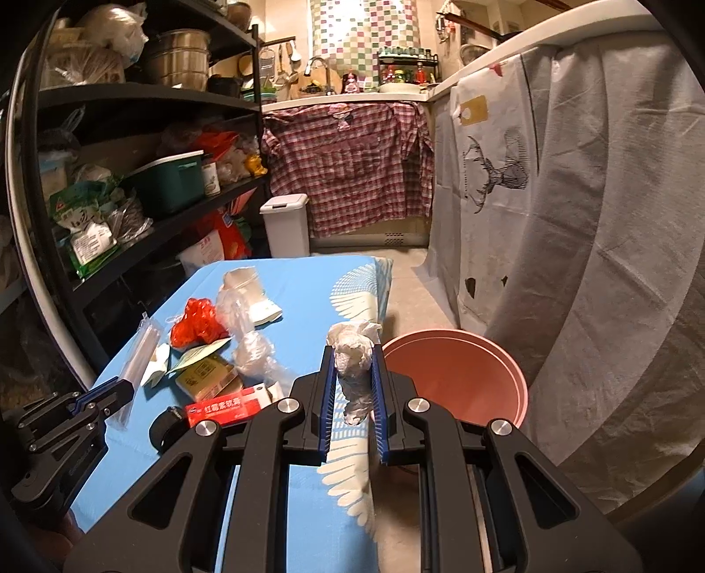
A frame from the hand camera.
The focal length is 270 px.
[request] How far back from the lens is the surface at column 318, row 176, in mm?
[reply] 1240
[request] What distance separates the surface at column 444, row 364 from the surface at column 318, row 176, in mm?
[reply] 1086
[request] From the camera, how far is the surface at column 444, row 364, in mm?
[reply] 478
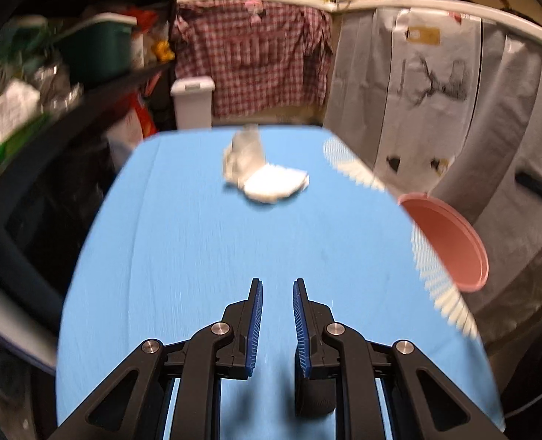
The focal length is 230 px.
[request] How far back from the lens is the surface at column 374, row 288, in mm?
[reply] 225
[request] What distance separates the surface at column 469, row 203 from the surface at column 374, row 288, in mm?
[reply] 421
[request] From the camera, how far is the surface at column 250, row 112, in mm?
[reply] 1149
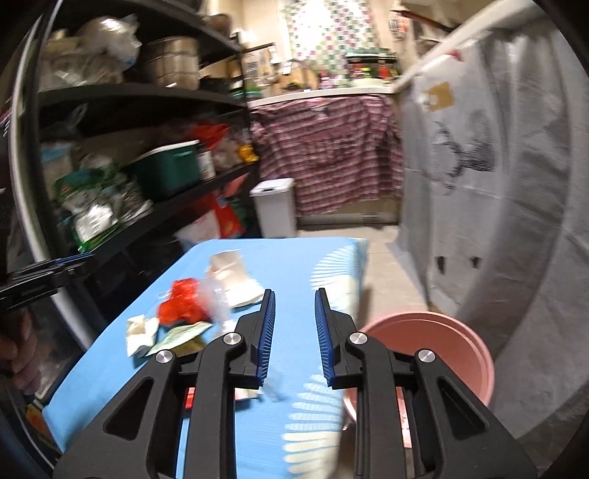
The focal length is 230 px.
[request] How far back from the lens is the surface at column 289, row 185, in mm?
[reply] 1163
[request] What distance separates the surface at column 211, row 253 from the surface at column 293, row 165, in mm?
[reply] 816
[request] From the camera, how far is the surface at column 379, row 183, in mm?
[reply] 1161
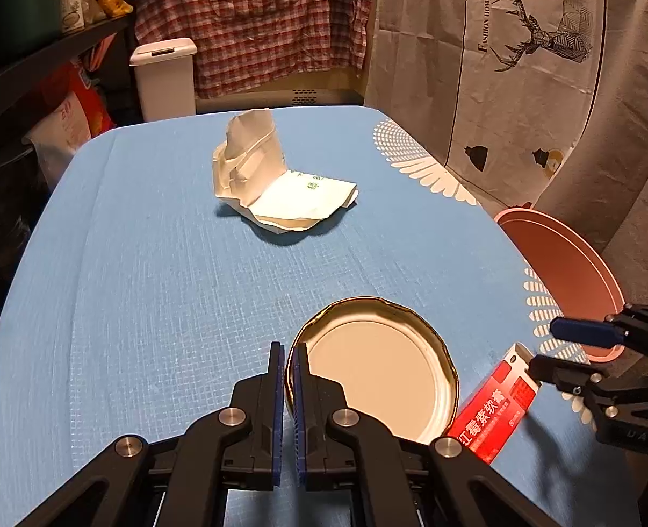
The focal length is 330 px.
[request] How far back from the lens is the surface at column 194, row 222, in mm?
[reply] 265
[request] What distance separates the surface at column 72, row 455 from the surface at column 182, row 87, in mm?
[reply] 964
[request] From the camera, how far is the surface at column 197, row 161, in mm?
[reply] 332
